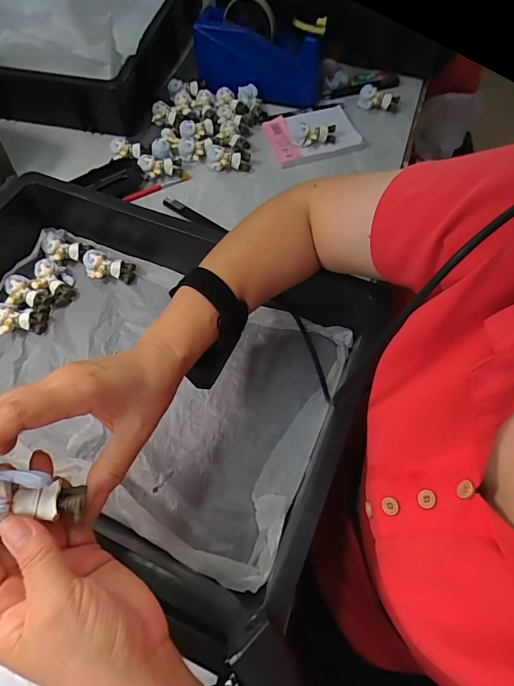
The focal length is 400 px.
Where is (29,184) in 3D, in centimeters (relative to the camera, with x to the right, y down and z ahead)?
(-26.1, -18.2, 45.5)

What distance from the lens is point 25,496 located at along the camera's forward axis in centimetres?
22.0

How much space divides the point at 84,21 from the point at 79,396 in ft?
1.577

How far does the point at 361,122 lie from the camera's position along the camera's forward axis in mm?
561

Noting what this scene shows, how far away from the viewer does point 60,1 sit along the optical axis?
452 millimetres

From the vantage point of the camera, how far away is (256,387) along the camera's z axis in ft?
1.411

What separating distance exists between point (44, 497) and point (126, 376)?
0.083 meters

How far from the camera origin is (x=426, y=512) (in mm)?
251

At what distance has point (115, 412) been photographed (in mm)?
249

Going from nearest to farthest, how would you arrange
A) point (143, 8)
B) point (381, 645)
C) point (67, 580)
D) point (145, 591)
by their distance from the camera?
point (67, 580)
point (145, 591)
point (381, 645)
point (143, 8)

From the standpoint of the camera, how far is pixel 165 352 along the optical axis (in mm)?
299

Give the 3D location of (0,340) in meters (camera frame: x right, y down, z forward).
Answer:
(-0.294, -0.002, 0.454)

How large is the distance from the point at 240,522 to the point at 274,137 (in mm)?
492

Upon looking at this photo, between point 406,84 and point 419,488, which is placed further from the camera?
point 406,84

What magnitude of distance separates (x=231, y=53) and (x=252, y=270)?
0.399 meters

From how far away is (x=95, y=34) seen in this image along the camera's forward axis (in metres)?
0.479

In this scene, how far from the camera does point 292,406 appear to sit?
417 millimetres

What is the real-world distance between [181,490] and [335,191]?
0.303 metres

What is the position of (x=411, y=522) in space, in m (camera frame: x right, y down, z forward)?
(0.100, 0.116, 0.257)

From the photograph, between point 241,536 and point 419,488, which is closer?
point 419,488

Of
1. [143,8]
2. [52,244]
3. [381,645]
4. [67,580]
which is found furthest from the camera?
[143,8]

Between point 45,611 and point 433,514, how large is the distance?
0.716 ft

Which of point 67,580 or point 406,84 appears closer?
point 67,580
